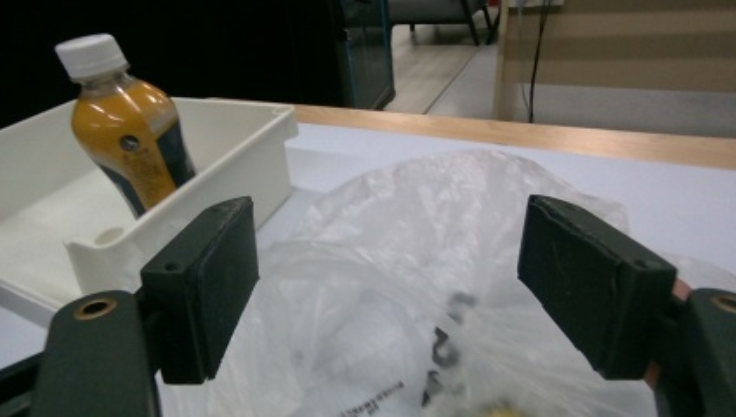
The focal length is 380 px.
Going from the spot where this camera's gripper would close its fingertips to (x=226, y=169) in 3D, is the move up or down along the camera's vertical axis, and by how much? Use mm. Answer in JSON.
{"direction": "up", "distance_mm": 34}

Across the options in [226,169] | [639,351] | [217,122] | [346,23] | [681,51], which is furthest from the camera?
[346,23]

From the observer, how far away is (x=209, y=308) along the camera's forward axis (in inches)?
2.79

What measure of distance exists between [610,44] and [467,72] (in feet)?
4.70

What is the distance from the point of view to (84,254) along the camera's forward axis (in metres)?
0.21

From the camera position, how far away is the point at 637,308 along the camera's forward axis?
66 mm

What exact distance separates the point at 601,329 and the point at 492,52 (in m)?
3.15

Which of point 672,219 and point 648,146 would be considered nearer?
point 672,219

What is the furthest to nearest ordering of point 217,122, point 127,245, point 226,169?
point 217,122, point 226,169, point 127,245

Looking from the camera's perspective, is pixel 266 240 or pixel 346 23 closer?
pixel 266 240

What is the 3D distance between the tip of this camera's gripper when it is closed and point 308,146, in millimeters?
351

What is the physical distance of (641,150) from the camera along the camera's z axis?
1.240 feet

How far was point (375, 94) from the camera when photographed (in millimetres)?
1993

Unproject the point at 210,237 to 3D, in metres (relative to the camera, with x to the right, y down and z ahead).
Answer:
(-0.032, 0.006, 0.076)

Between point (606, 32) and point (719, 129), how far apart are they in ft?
2.74

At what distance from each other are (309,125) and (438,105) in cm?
184.1

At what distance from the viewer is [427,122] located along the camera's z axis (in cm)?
49.7

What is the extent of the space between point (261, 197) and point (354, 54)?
151.7cm

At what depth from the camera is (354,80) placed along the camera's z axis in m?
1.72

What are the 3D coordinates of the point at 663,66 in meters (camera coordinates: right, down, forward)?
(0.951, -0.452, 1.201)

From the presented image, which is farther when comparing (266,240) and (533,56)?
(533,56)

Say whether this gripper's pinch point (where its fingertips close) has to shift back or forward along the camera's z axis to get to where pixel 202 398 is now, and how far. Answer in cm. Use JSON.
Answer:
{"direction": "forward", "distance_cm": 9.3}

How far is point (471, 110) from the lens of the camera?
2084 millimetres

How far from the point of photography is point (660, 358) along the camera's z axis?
0.07 metres

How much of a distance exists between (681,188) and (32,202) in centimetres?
61.5

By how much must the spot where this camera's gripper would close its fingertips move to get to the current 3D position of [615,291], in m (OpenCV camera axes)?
(0.036, 0.008, -0.045)

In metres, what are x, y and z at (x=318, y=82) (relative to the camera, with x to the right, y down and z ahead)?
(-0.198, -0.510, 1.533)
